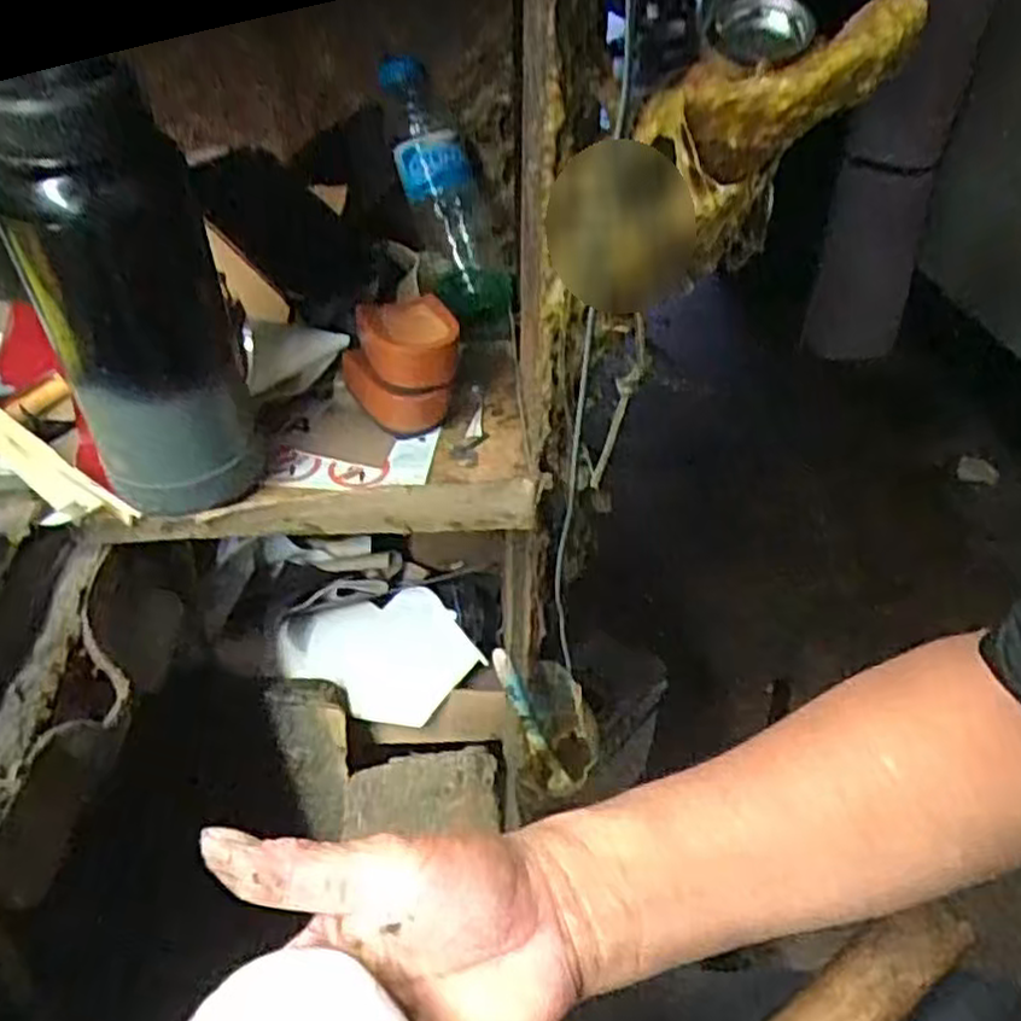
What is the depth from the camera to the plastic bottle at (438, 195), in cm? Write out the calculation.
Edge pixels: (411, 56), (482, 336)
Real span parallel to the image plane ≈ 22.0 cm
Span in pixels = √((482 − 411)² + (336 − 56)²) = 289 px
Focal length ≈ 880 px
Depth = focal length × real span / span in pixels = 880 × 22.0 / 289 = 67.0 cm
